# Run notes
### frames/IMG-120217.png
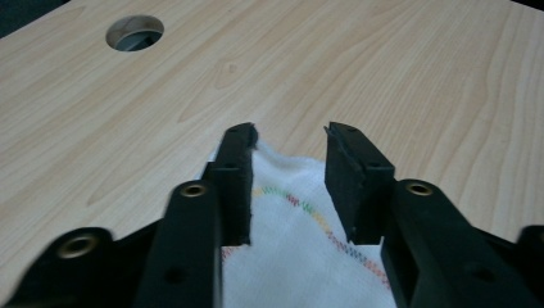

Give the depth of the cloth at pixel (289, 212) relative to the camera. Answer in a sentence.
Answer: The camera is separated from the cloth at pixel (289, 212) by 16.3 cm.
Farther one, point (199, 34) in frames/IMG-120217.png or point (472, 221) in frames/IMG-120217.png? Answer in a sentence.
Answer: Checking point (199, 34) in frames/IMG-120217.png against point (472, 221) in frames/IMG-120217.png, the farther from the camera turns out to be point (199, 34) in frames/IMG-120217.png.
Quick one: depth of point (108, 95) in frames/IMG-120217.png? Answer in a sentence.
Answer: Measured from the camera, point (108, 95) in frames/IMG-120217.png is 20.8 cm away.
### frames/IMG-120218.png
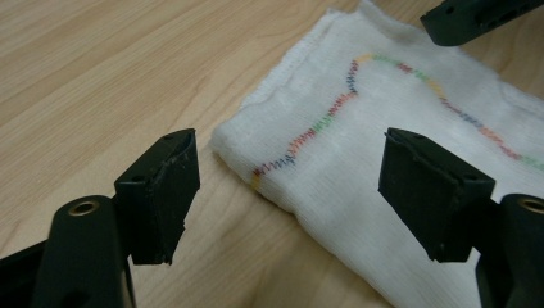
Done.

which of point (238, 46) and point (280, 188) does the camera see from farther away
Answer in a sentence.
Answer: Comparing how far point (238, 46) and point (280, 188) are from the camera, the farther is point (238, 46).
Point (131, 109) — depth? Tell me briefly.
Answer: Along the camera's viewing axis, point (131, 109) is 15.2 cm out.
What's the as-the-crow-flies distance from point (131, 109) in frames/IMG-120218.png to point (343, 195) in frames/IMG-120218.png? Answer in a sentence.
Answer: The direct distance between point (131, 109) in frames/IMG-120218.png and point (343, 195) in frames/IMG-120218.png works out to 12.0 cm.
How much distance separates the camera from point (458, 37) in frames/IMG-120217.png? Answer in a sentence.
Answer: The z-distance from the camera to point (458, 37) in frames/IMG-120217.png is 25.0 cm.
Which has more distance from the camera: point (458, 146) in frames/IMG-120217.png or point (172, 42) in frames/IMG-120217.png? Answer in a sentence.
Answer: Comparing how far point (172, 42) in frames/IMG-120217.png and point (458, 146) in frames/IMG-120217.png are from the camera, the farther is point (172, 42) in frames/IMG-120217.png.
